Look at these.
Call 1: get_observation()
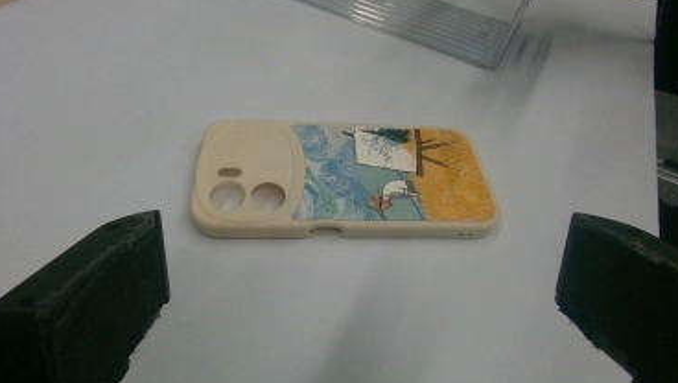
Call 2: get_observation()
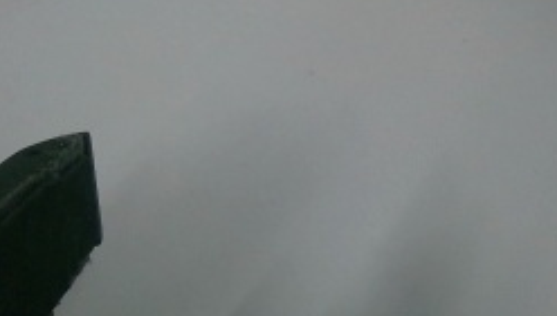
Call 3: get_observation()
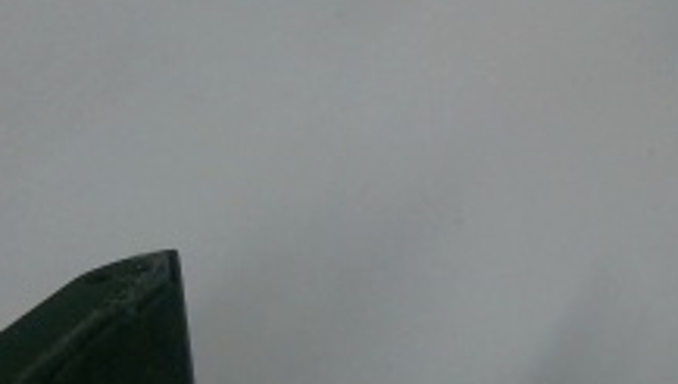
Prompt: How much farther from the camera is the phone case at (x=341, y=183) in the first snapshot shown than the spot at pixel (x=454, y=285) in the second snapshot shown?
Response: 0.076 metres

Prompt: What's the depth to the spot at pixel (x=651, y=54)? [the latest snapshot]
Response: Roughly 0.252 metres

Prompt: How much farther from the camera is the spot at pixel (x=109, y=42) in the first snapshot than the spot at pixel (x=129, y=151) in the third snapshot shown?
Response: 0.074 metres

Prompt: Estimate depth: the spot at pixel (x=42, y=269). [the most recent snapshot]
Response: Roughly 0.207 metres

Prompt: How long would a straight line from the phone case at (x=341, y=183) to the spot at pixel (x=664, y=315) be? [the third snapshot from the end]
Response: Roughly 0.173 metres

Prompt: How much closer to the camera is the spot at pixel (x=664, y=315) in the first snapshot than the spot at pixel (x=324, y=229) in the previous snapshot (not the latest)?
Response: 0.095 metres

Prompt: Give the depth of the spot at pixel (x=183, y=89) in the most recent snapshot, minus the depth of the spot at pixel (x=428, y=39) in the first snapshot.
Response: -0.113 metres

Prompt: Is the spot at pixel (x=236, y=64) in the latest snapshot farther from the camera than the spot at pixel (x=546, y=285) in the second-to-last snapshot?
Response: Yes

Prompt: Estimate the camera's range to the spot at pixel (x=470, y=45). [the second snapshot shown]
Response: Roughly 0.216 metres

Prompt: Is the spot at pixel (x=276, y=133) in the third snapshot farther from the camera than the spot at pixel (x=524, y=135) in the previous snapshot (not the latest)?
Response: Yes

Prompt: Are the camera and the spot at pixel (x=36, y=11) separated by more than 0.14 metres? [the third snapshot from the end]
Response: Yes

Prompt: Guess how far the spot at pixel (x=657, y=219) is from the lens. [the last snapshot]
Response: Roughly 0.205 metres

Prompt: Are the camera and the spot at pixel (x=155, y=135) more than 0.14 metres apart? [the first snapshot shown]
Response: Yes

